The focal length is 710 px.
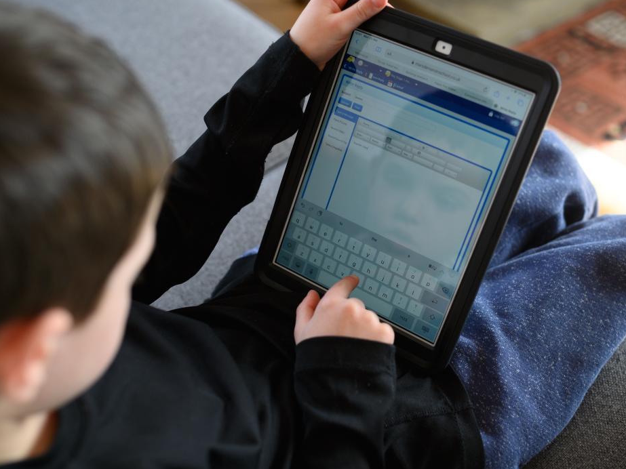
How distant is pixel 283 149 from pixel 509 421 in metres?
0.53

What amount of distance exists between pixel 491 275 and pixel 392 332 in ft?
0.71

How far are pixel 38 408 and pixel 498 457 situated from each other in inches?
15.2

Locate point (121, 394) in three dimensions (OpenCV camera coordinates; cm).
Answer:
(-15, 12, 56)

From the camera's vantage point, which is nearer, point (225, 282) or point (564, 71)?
point (225, 282)

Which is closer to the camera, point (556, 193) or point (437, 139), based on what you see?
point (437, 139)

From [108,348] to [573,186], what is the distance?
59 cm

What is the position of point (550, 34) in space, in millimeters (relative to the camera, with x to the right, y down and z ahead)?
(638, -537, 1871)

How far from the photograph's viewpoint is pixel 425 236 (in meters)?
0.63

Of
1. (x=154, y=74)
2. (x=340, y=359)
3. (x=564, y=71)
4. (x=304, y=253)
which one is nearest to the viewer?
(x=340, y=359)

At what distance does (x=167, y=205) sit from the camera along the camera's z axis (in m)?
0.71

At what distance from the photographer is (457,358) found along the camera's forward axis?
2.23ft

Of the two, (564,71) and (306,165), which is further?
(564,71)

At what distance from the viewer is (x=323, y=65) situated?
26.1 inches

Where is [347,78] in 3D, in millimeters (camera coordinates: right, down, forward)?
(31, -141, 639)

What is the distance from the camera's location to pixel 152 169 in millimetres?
433

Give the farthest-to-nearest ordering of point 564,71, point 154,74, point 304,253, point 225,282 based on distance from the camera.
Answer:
point 564,71 > point 154,74 > point 225,282 > point 304,253

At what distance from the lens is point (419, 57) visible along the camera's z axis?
602mm

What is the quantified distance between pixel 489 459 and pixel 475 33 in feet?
4.50

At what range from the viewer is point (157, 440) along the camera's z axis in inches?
20.9

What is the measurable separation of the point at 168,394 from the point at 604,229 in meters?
0.51

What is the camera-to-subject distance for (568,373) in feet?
2.21

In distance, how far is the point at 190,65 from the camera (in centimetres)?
109
